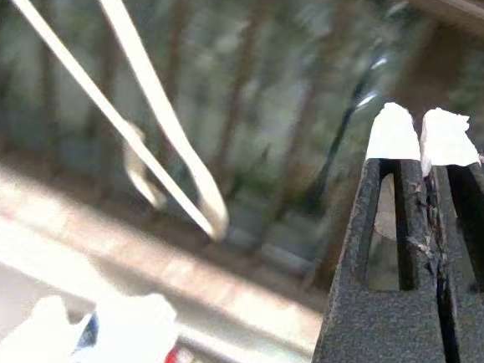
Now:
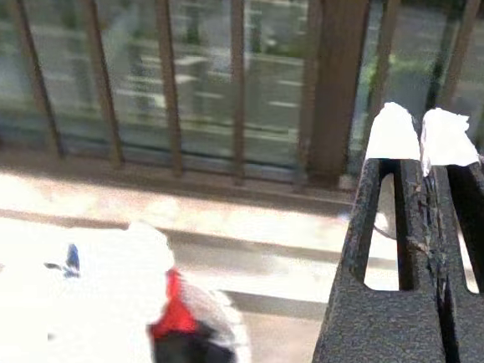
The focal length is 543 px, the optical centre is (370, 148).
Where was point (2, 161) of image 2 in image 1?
[51, 182]
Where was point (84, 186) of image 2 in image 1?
[116, 228]
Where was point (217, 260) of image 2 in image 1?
[214, 323]
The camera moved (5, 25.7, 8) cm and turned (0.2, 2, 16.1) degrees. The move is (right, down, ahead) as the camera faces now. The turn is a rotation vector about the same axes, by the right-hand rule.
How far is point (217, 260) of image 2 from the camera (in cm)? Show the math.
In image 1: (214, 323)
Lens distortion: small
Without the rotation = (214, 323) rotated by (-0.2, -2, -16.1) degrees = (249, 366)
Parallax in y = 366 - 260 = 106 px
Pixels from centre = 366 - 148 = 218 px
Depth = (focal length * move down - pixels from centre * move ahead) / parallax = (543 * 25.7 - 218 * 8) / 106 = (13955.1 - 1744) / 106 = 12211.1 / 106 = 115.2 cm
